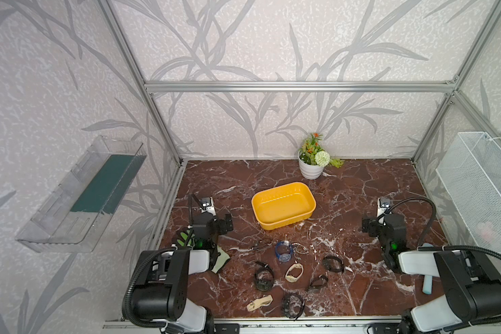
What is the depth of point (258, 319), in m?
0.796
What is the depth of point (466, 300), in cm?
44.3
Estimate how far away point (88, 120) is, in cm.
72.1
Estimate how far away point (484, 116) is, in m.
0.854
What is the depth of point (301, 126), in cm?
112.9
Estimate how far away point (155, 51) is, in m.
0.875
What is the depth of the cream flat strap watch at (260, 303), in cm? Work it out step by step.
Physical size ≈ 8.8 cm
Endpoints: (246, 308), (273, 298)
Size in pixels = sqrt((273 - 246)^2 + (308 - 298)^2) = 29 px
Focal length ≈ 250 px
Distance = focal length * physical size / size in pixels = 250 * 8.8 / 29 = 75.9 cm
